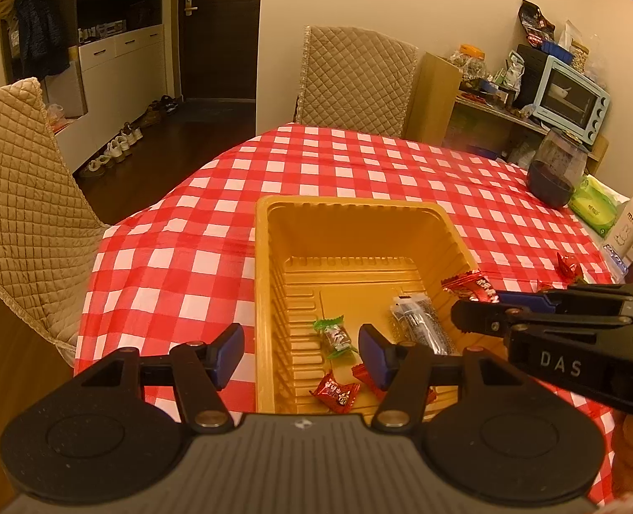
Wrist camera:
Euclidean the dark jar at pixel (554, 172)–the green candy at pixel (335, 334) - 59.1 centimetres
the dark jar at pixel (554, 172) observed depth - 49.4 centimetres
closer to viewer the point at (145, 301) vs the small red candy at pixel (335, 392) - the small red candy at pixel (335, 392)
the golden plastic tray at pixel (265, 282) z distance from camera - 23.6 centimetres
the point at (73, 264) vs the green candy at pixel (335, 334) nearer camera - the green candy at pixel (335, 334)
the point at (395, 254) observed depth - 36.2 centimetres
